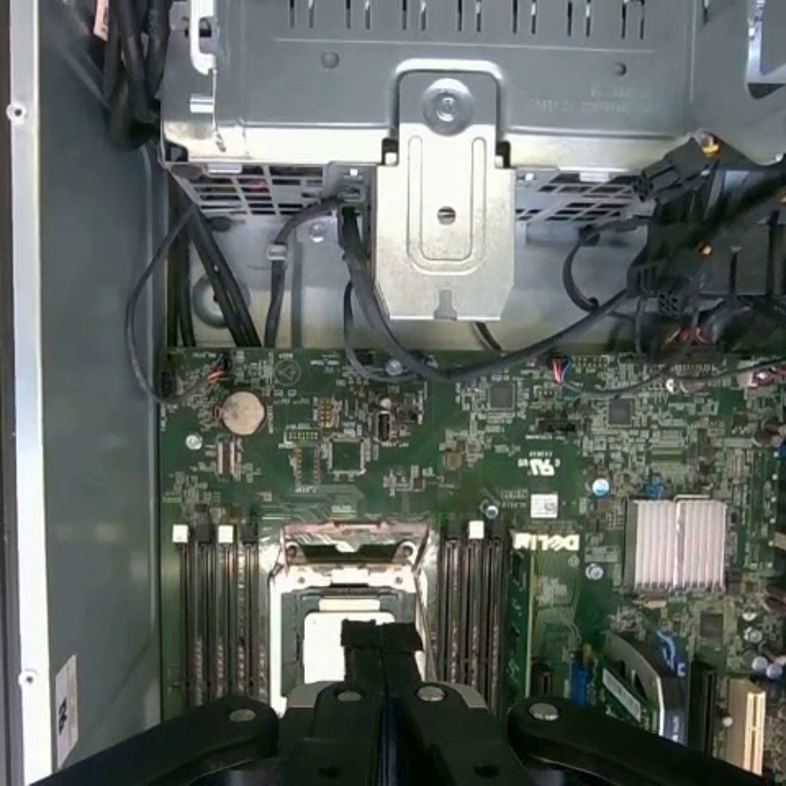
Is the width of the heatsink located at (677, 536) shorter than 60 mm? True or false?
True
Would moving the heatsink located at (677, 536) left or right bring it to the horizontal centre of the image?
Left
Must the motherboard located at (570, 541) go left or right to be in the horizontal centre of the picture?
Left
